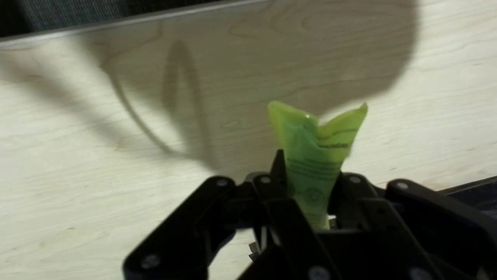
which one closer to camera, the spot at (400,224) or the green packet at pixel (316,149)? Between the spot at (400,224) and the green packet at pixel (316,149), the lens is nearest to the spot at (400,224).
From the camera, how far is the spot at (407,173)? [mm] The spot at (407,173) has a depth from the camera of 318 mm.
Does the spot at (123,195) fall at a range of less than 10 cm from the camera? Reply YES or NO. NO
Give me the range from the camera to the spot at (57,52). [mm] Relative to the camera, the spot at (57,52) sits at a depth of 206 mm.
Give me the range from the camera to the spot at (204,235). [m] The camera sees the spot at (204,235) at a depth of 0.100 m.
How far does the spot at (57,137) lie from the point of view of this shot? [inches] The spot at (57,137) has a depth from the camera of 9.5 in.
